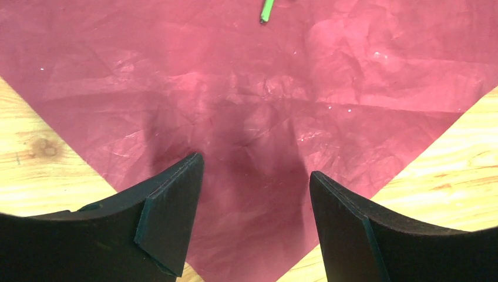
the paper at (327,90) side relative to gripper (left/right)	Right
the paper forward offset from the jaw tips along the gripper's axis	0.048 metres
